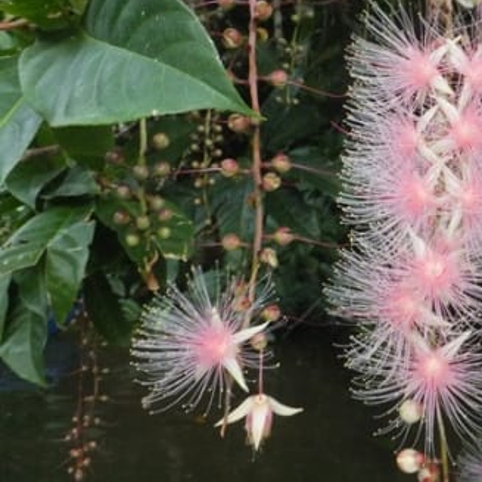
Question: Before I do anything, I need to know how wide the sagaribana flower at (193, 344) is.
(A) 3 centimeters
(B) 15 centimeters
(C) 2 centimeters
(D) 7 centimeters
Answer: D

Question: Compute the depth of the hanging flower cluster at (442, 195) in camera coordinates.
(A) 149 centimeters
(B) 74 centimeters
Answer: B

Question: Please compute the straight-line distance between the hanging flower cluster at (442, 195) and the sagaribana flower at (193, 344).
(A) 34 centimeters
(B) 73 centimeters
(C) 7 centimeters
(D) 16 centimeters
Answer: D

